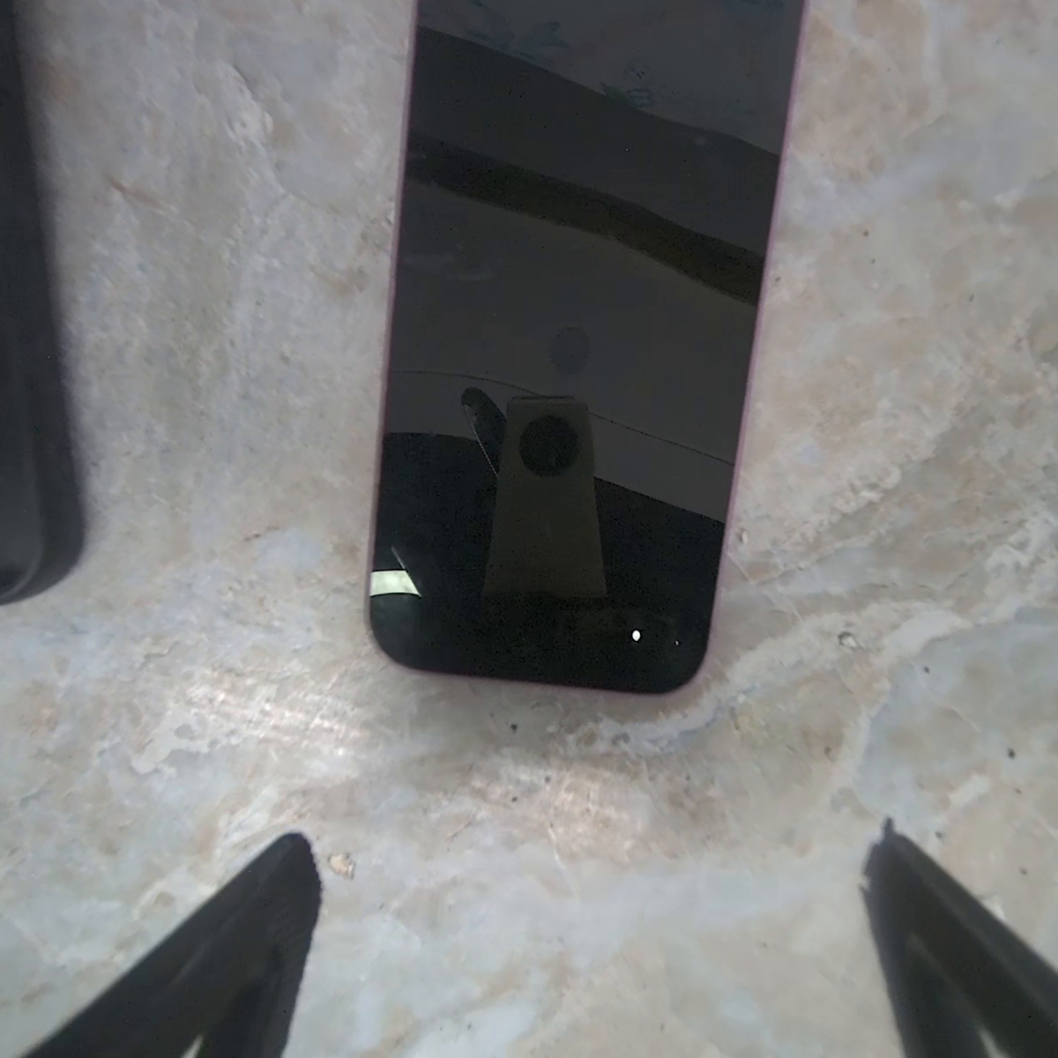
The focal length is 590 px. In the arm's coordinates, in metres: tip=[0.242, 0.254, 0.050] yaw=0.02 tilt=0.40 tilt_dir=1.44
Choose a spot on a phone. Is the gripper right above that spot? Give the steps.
Phone: pixel (593, 119)
Where the gripper would land: (575, 760)
Offset right in the image ~ 0.004 m
Offset up in the image ~ 0.125 m
Image right, in the arm's axes = (cos(yaw), sin(yaw)) = (cos(0.02), sin(0.02)) = (1.000, 0.020)
Image up, in the arm's axes = (-sin(yaw), cos(yaw)) = (-0.020, 1.000)
Move = offset right * image right + offset up * image up = 0.004 * (1.000, 0.020) + 0.125 * (-0.020, 1.000) = (0.002, 0.125) m
Goal = tip + move = (0.242, 0.254) + (0.002, 0.125) = (0.244, 0.379) m
Length of the move = sqrt(0.002**2 + 0.125**2) = 0.125 m
Lined up (within 0.02 m)? 0.125 >= 0.02, so no
